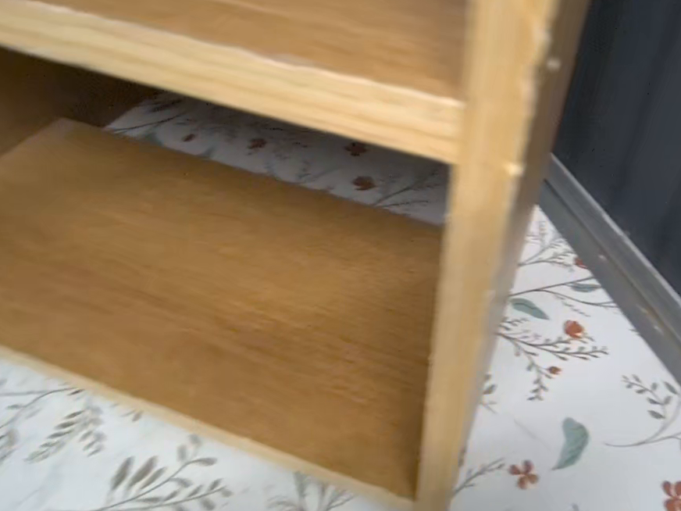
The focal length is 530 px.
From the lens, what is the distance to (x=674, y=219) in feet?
1.033

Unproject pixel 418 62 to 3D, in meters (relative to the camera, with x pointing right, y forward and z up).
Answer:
(0.015, 0.098, 0.033)

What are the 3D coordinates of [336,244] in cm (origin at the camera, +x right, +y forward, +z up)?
(0.1, 29.4, 0.5)

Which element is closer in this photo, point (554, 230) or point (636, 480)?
point (636, 480)

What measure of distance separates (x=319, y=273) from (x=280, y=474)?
0.096 m

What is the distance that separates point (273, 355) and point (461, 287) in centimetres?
15.0

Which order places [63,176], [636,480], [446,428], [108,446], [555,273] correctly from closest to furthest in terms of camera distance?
[446,428]
[636,480]
[108,446]
[555,273]
[63,176]

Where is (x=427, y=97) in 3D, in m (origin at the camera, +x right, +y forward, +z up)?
(0.015, 0.090, 0.025)

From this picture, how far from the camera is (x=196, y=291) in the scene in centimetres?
27.5

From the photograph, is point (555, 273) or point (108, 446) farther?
point (555, 273)

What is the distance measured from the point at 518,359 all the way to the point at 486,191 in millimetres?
187

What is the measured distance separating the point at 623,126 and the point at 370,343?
0.821 feet

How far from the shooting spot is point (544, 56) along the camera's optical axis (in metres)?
0.078

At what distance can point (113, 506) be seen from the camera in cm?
22.4

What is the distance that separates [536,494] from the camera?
20.8 centimetres

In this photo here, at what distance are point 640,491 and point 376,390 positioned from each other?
12.5cm

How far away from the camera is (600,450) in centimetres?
21.9

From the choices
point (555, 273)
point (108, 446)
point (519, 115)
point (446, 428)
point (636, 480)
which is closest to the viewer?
point (519, 115)

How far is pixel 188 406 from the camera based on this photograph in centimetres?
23.1

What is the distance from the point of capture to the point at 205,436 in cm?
23.0

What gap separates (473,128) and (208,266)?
0.717 feet

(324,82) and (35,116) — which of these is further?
(35,116)

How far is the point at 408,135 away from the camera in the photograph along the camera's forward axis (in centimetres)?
9.5
